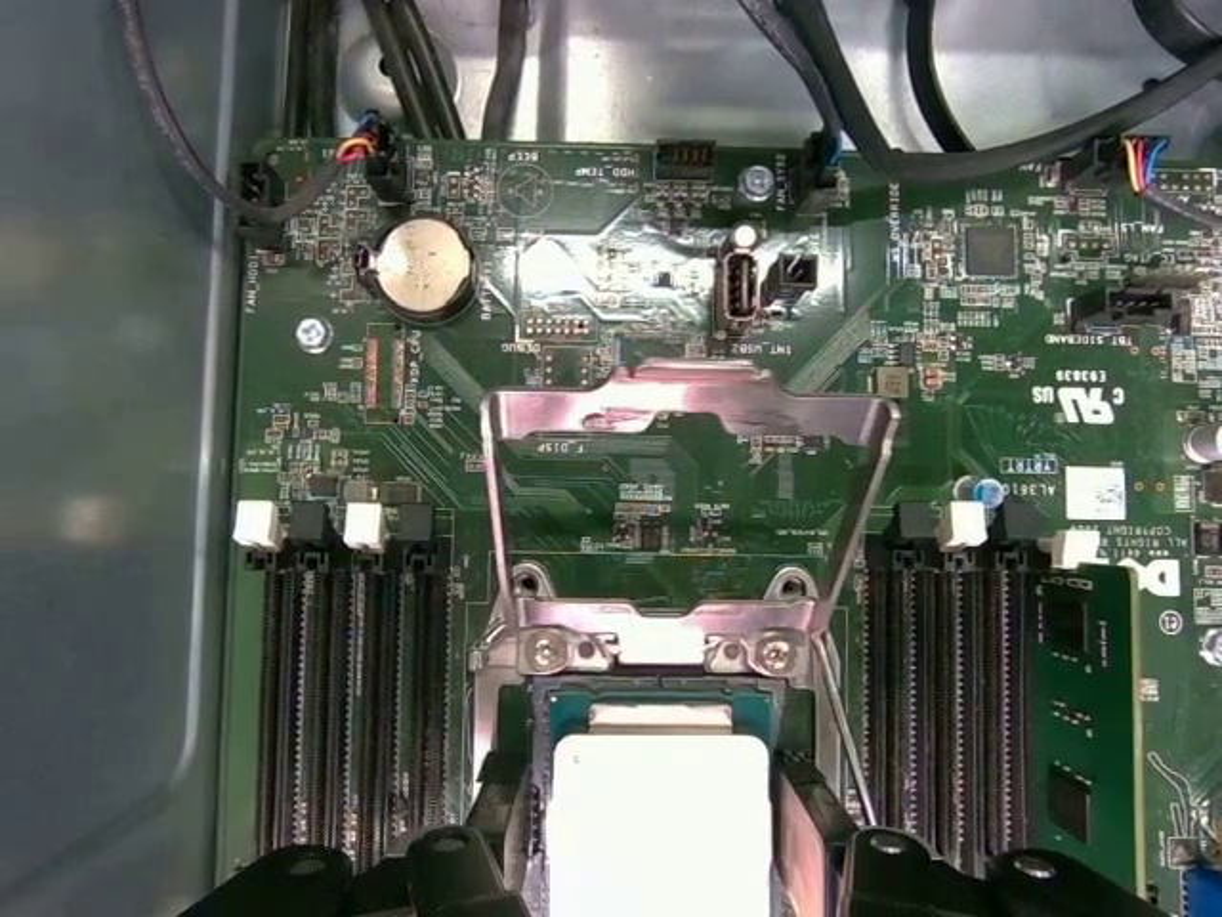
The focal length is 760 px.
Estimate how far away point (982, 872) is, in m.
0.151
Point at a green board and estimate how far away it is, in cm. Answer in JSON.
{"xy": [948, 285], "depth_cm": 16.5}
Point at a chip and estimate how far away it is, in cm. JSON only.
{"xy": [990, 247], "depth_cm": 16.5}
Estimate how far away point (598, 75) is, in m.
0.181
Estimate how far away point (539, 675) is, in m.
0.153
